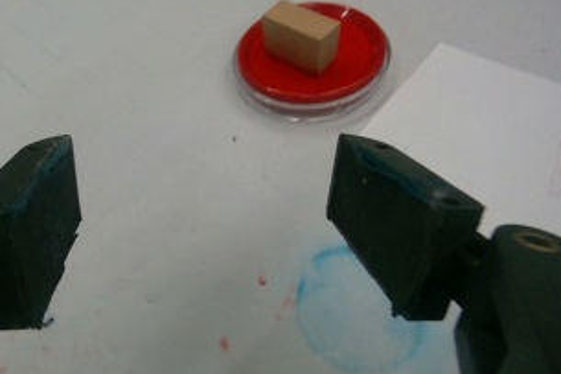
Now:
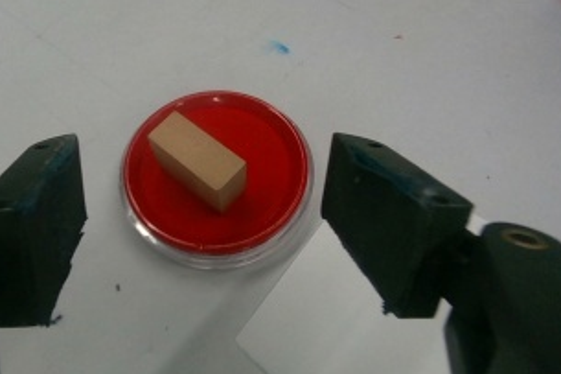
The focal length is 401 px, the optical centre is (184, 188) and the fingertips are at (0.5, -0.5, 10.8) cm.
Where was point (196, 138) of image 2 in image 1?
[300, 11]
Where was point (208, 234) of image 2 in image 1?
[307, 88]
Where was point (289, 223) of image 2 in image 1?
[372, 82]
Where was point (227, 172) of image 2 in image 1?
[326, 27]
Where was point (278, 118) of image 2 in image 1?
[359, 15]
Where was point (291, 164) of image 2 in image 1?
[371, 45]
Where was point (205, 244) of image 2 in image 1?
[306, 93]
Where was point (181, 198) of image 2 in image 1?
[283, 68]
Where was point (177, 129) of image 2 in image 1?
[285, 9]
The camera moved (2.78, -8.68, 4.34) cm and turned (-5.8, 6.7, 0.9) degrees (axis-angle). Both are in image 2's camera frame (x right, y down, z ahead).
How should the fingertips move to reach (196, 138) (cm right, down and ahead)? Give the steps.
Same point in image 1: (300, 11)
Lens distortion: small
With the camera's turn undone = (300, 11) rotated by (5.8, -6.7, -0.9) degrees = (252, -36)
Shift in y = -36 - 138 = -174 px
Pixels from centre = -36 - 188 = -224 px
Depth = (focal length * move down - pixels from centre * move ahead) / shift = (401 * (-8.68) - (-224) * 4.34) / (-174) = (-3480.68 - (-972.16)) / (-174) = -2508.52 / (-174) = 14.4 cm
Right of the camera = (x - centre x) * depth / focal length = (196 - 184) * 14.4 / 401 = 0.4 cm
Down from the camera = (y - centre y) * depth / focal length = (138 - 188) * 14.4 / 401 = -1.8 cm
Offset = (right, down, depth) - fingertips = (0.4, -1.8, 14.4) - (0.5, -0.5, 10.8) = (-0.1, -1.3, 3.6) cm
Between the fingers? no
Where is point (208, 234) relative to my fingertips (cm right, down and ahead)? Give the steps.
Same point in image 1: (307, 88)
Lens distortion: small
With the camera's turn undone = (307, 88) rotated by (5.8, -6.7, -0.9) degrees = (258, 46)
Shift in y = 46 - 234 = -188 px
Pixels from centre = 46 - 188 = -142 px
Depth = (focal length * move down - pixels from centre * move ahead) / shift = (401 * (-8.68) - (-142) * 4.34) / (-188) = (-3480.68 - (-616.28)) / (-188) = -2864.4 / (-188) = 15.2 cm
Right of the camera = (x - centre x) * depth / focal length = (208 - 184) * 15.2 / 401 = 0.9 cm
Down from the camera = (y - centre y) * depth / focal length = (234 - 188) * 15.2 / 401 = 1.7 cm
Offset = (right, down, depth) - fingertips = (0.9, 1.7, 15.2) - (0.5, -0.5, 10.8) = (0.4, 2.2, 4.4) cm
Between the fingers? no
